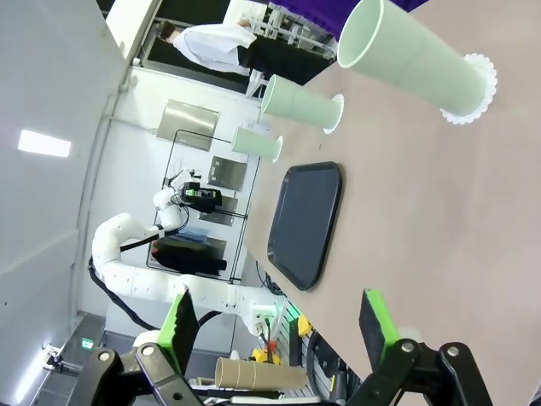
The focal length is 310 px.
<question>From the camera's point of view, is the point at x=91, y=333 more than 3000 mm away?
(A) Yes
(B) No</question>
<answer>(A)</answer>
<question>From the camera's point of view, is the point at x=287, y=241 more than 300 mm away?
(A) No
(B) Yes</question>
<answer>(B)</answer>
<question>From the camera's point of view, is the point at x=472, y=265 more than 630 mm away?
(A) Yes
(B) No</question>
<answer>(B)</answer>
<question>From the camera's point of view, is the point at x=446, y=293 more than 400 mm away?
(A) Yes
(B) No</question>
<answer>(B)</answer>
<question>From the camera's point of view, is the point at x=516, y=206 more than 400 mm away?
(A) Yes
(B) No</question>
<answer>(B)</answer>
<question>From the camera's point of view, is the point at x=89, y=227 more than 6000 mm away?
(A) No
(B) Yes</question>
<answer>(A)</answer>
